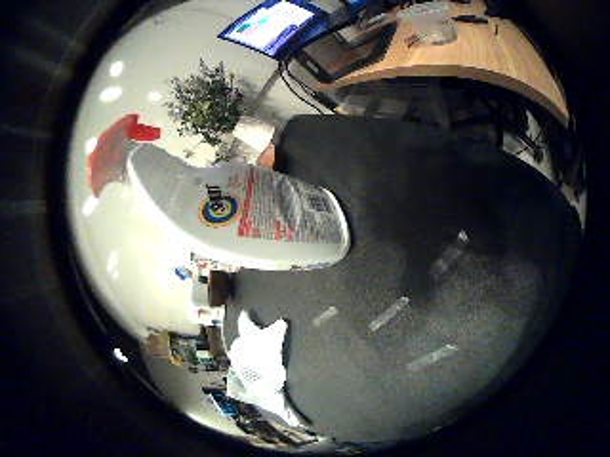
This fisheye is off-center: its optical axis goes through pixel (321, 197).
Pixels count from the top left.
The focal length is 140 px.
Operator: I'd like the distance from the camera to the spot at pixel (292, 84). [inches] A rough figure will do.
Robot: around 20 inches
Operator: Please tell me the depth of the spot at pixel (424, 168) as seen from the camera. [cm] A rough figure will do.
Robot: around 12 centimetres
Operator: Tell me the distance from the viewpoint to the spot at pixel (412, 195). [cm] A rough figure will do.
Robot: around 12 centimetres
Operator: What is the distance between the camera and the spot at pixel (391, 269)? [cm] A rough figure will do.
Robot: around 11 centimetres
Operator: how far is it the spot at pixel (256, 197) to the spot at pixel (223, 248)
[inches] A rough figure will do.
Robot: around 2 inches
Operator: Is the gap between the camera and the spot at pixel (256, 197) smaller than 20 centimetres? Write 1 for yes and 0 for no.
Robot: 1
